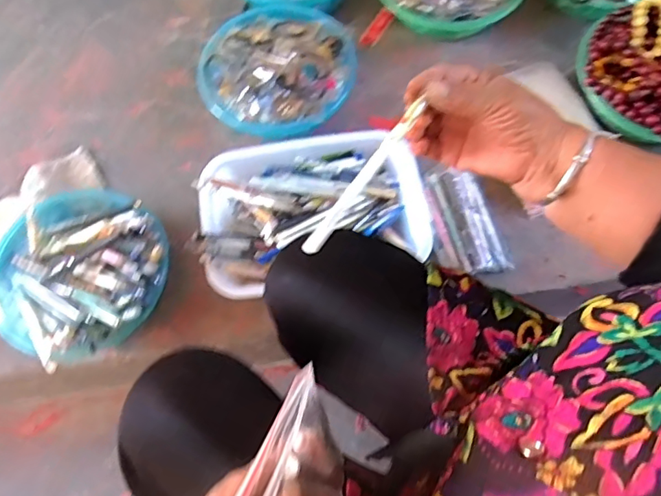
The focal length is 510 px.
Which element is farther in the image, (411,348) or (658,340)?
(411,348)

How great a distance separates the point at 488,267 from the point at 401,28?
42.8 centimetres

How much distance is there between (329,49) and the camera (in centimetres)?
76.2

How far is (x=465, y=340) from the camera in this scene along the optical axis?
1.380ft

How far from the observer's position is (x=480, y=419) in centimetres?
27.2

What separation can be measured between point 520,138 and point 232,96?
49.0 cm

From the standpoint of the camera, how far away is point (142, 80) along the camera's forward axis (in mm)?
879

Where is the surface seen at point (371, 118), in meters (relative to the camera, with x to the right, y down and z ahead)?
(0.065, -0.196, 0.802)

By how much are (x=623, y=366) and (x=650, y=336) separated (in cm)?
2.3

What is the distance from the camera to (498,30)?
2.874ft

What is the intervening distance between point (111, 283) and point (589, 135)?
53.9 cm

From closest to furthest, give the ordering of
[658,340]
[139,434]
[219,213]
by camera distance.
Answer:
[658,340] → [139,434] → [219,213]

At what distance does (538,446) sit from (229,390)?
0.890 ft

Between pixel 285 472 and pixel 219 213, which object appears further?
pixel 219 213

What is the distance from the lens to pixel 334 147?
71.1cm

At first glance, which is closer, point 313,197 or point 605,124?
point 313,197

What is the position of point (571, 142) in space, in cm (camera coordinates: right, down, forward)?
(18.1, -7.7, 38.6)

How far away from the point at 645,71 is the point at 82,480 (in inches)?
40.41

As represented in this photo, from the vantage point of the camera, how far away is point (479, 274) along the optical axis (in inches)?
27.26

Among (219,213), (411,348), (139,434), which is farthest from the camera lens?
(219,213)

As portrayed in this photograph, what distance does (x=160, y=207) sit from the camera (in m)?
0.777

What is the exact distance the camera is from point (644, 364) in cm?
24.2

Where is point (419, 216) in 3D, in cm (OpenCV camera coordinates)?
(12.5, -4.1, 71.4)
